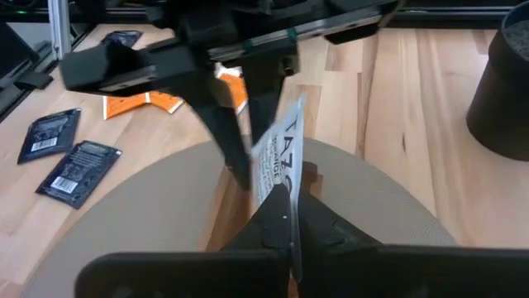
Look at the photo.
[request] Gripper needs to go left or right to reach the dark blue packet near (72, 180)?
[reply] left
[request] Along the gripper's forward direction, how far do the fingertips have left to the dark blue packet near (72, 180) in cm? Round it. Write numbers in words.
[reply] sixteen centimetres
